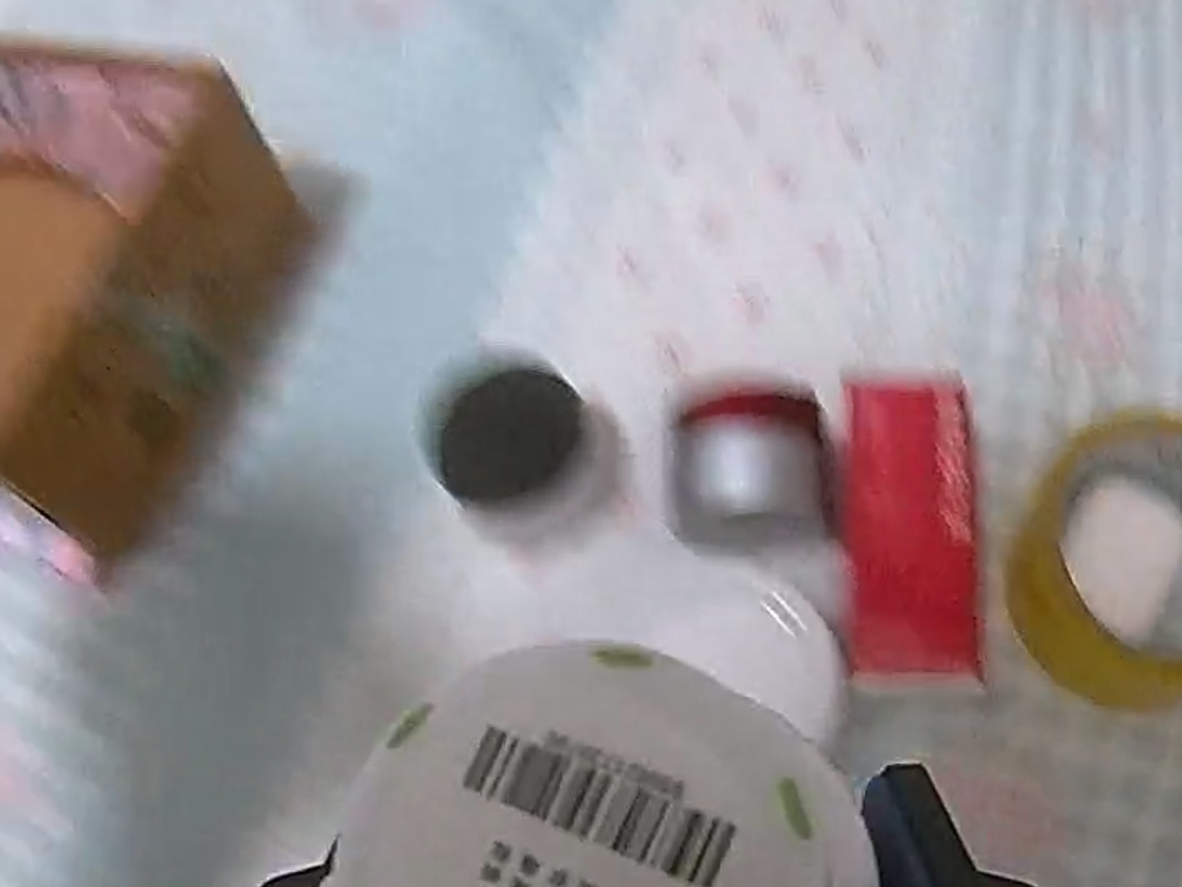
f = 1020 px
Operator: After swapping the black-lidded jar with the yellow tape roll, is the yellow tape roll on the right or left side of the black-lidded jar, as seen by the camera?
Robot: Left
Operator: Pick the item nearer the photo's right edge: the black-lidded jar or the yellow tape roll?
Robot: The yellow tape roll
